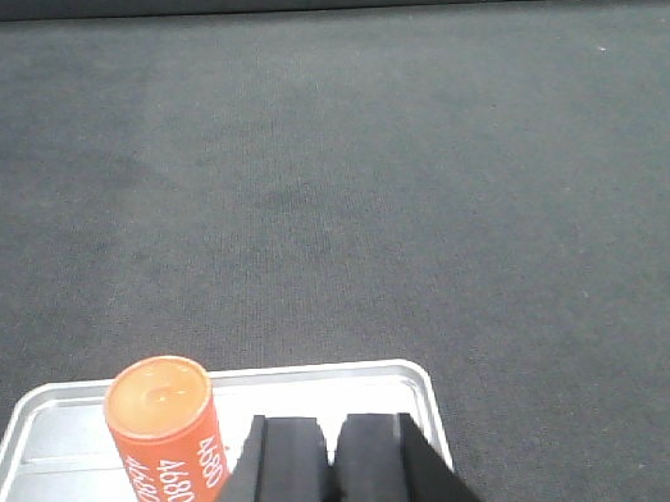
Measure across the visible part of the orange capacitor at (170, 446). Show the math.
True size ≈ 4.2 cm
Opposite edges: (121, 457), (220, 437)
Size in the image = √((220 − 121)² + (457 − 437)²) = 101 px
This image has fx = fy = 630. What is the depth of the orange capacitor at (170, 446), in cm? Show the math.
Depth = focal length × true size / size in the image = 630 × 4.2 / 101 = 26.2 cm
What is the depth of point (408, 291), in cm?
43.6
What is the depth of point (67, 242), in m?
0.476
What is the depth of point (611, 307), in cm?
42.2
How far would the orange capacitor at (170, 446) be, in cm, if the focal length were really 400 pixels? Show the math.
Depth = focal length × true size / size in the image = 400 × 4.2 / 101 = 16.6 cm
